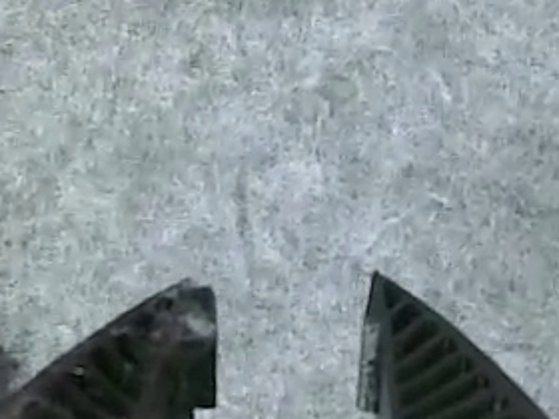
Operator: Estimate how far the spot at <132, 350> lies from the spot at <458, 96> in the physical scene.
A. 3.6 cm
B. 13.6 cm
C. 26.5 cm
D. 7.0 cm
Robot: B
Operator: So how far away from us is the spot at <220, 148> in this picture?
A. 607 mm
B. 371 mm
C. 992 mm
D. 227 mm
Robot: D
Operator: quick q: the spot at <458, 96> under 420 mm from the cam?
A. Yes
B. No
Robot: A
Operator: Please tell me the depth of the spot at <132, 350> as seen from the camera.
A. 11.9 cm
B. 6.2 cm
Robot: A
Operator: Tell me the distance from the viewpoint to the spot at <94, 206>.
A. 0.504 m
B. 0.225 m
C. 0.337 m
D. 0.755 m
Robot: B
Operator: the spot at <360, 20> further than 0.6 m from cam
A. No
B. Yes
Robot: A
